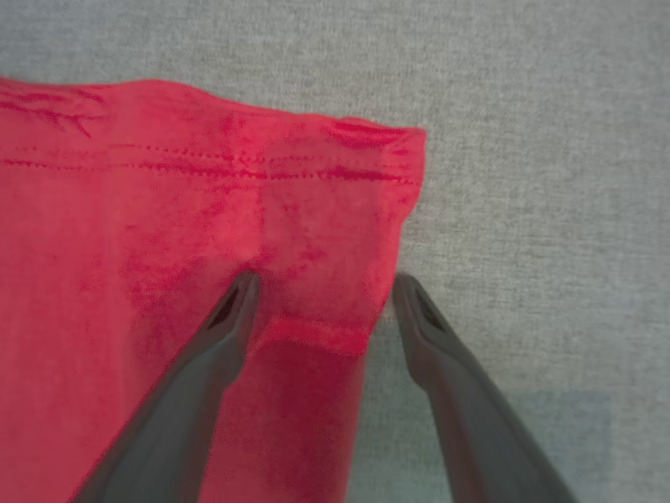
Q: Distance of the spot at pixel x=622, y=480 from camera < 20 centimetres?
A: yes
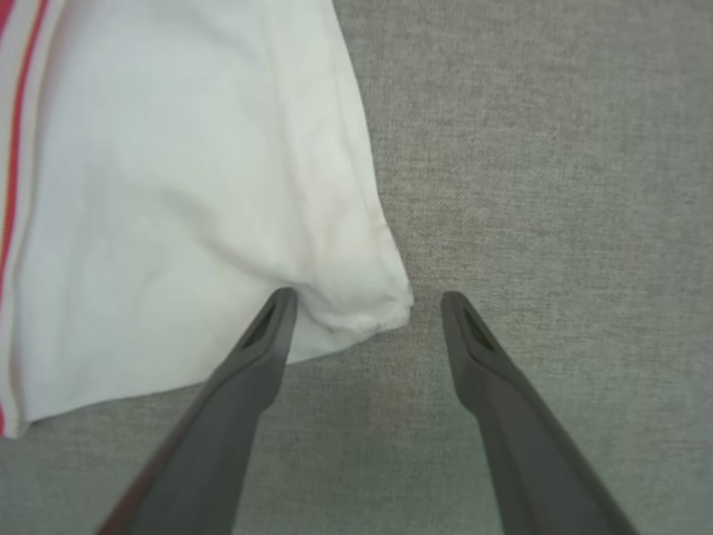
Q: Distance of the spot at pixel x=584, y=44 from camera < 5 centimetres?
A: no
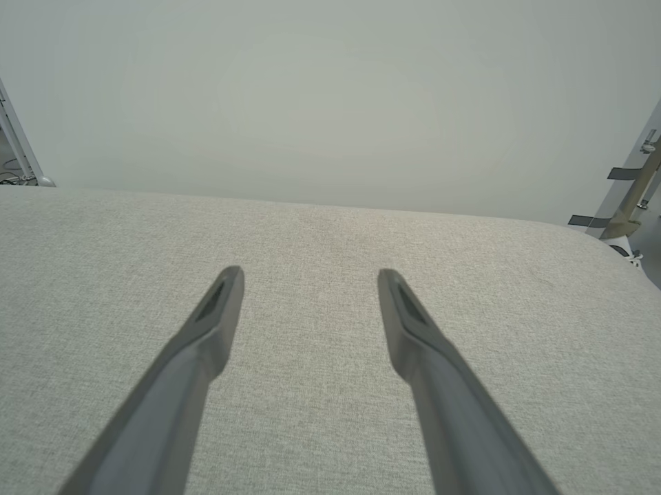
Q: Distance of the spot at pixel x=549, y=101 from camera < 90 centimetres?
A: yes
